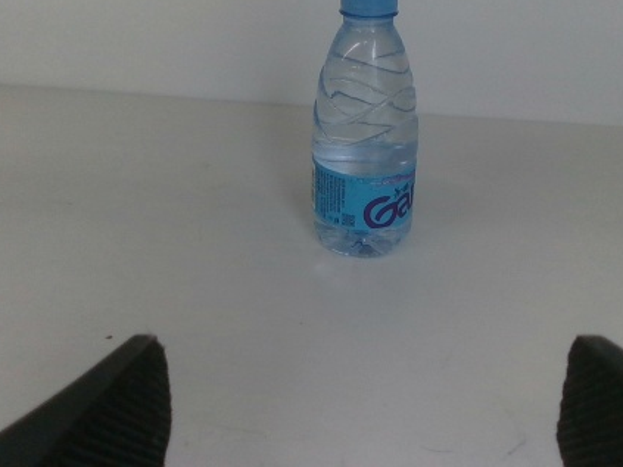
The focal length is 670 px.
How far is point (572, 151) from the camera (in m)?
0.572
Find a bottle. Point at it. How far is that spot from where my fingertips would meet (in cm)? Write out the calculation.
Where the fingertips would meet: at (371, 378), depth: about 11.9 cm
Bottle: at (365, 137), depth: about 38.2 cm
Ahead = object depth - fingertip depth = 38.2 - 11.9 = 26.3 cm
Right of the fingertips: about 1.1 cm
Down from the fingertips: about -6.8 cm
Straight-line distance = sqrt(ahead^2 + right^2 + down^2) = sqrt(26.3^2 + 1.1^2 + (-6.8)^2) = 27.2 cm
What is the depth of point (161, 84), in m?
0.659
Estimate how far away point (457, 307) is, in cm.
38.7
